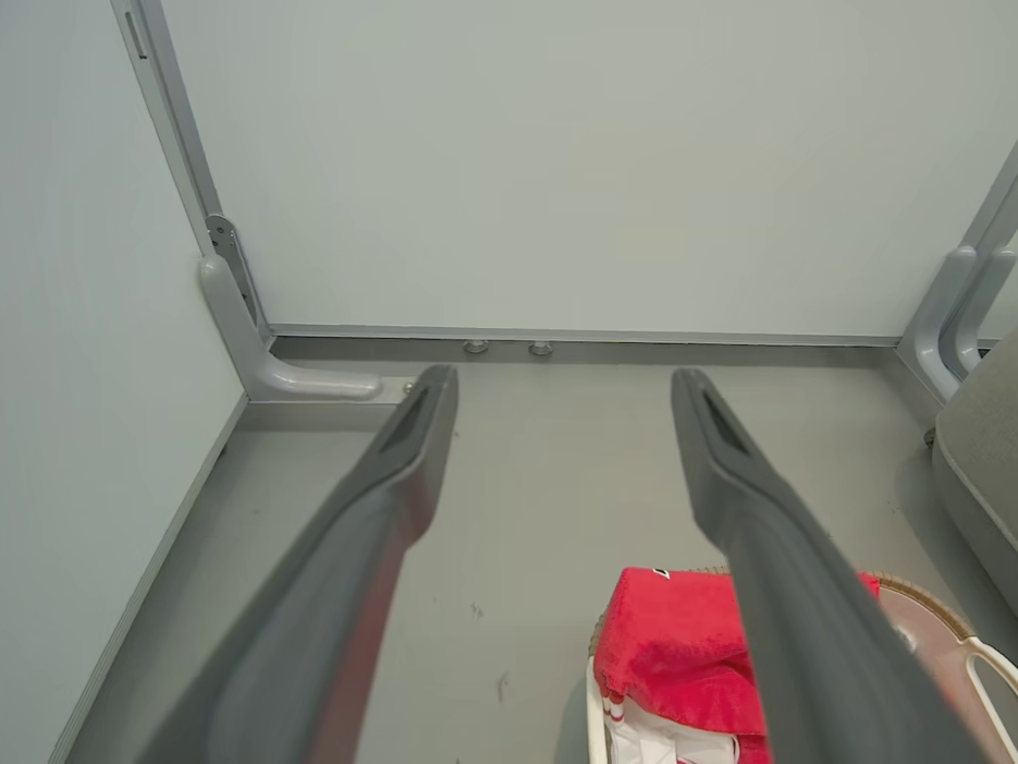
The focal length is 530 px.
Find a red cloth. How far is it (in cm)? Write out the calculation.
Pixel: (672, 662)
Endpoints: (680, 722), (692, 572)
Span in the image = √((692 - 680)² + (722 - 572)²) = 150 px
Actual span ≈ 9.8 cm
Distance from the camera = focal length · actual span / span in the image = 530 · 9.8 / 150 = 34.6 cm
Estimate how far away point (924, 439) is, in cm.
77.4
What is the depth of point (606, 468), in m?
0.726
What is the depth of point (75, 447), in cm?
38.5
